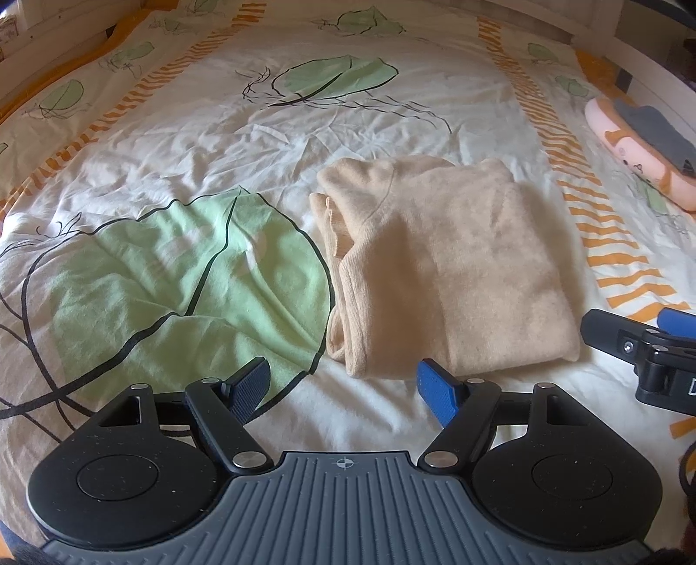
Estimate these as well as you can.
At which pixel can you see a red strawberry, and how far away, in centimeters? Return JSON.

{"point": null, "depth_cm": null}

At which pixel can you see a beige knit garment, and how far away, in centimeters? Return JSON.

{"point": [453, 270], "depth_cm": 21}

